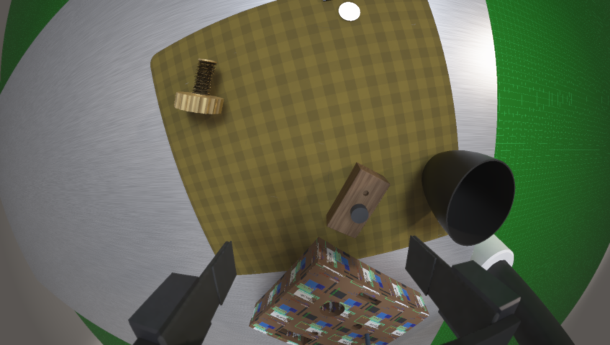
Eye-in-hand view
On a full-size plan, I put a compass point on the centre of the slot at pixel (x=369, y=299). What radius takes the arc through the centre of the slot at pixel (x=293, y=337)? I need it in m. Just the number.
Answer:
0.126
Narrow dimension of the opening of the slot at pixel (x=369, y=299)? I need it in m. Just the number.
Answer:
0.009
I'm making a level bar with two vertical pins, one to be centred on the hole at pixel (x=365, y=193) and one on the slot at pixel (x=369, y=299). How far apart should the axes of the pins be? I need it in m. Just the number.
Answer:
0.125
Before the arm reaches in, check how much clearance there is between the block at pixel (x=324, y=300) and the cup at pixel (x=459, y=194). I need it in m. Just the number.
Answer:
0.103
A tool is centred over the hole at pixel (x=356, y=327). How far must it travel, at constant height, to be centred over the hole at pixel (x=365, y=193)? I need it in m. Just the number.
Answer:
0.183
